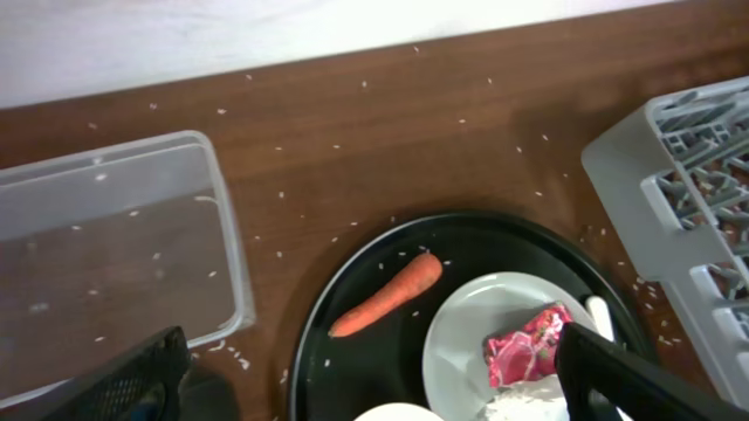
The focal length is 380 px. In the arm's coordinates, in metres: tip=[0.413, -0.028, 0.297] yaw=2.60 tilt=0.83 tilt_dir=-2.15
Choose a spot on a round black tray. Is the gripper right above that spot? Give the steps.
Round black tray: at (355, 372)
Where the gripper would land: (360, 356)
Offset right in the picture ≈ -0.005 m
Offset up in the picture ≈ -0.015 m
Picture right, in the arm's axes = (cos(yaw), sin(yaw)) = (cos(2.60), sin(2.60)) = (-0.857, 0.516)
Picture up, in the arm's axes = (-sin(yaw), cos(yaw)) = (-0.516, -0.857)
Move = offset right × picture right + offset up × picture up = -0.005 × (-0.857, 0.516) + (-0.015) × (-0.516, -0.857) = (0.012, 0.010) m
Target = tip + move = (0.413, -0.028) + (0.012, 0.010) = (0.425, -0.018) m
Distance to move = √(0.012² + 0.010²) = 0.016 m
Lined up (within 0.02 m)? 0.016 < 0.02, so yes
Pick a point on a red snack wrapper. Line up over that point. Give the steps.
Red snack wrapper: at (519, 351)
Where the gripper would land: (360, 356)
Offset right in the picture ≈ 0.149 m
Offset up in the picture ≈ 0.005 m
Picture right, in the arm's axes = (cos(yaw), sin(yaw)) = (cos(2.60), sin(2.60)) = (-0.857, 0.516)
Picture up, in the arm's axes = (-sin(yaw), cos(yaw)) = (-0.516, -0.857)
Move = offset right × picture right + offset up × picture up = 0.149 × (-0.857, 0.516) + 0.005 × (-0.516, -0.857) = (-0.130, 0.073) m
Target = tip + move = (0.413, -0.028) + (-0.130, 0.073) = (0.283, 0.045) m
Distance to move = √((-0.130)² + 0.073²) = 0.149 m
Lined up already (within 0.02 m)? 0.149 ≥ 0.02, so no
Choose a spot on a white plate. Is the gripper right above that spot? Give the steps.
White plate: at (497, 302)
Where the gripper would land: (360, 356)
Offset right in the picture ≈ 0.142 m
Offset up in the picture ≈ 0.054 m
Picture right, in the arm's axes = (cos(yaw), sin(yaw)) = (cos(2.60), sin(2.60)) = (-0.857, 0.516)
Picture up, in the arm's axes = (-sin(yaw), cos(yaw)) = (-0.516, -0.857)
Move = offset right × picture right + offset up × picture up = 0.142 × (-0.857, 0.516) + 0.054 × (-0.516, -0.857) = (-0.150, 0.027) m
Target = tip + move = (0.413, -0.028) + (-0.150, 0.027) = (0.263, -0.001) m
Distance to move = √((-0.150)² + 0.027²) = 0.152 m
Lined up (within 0.02 m)? 0.152 ≥ 0.02, so no
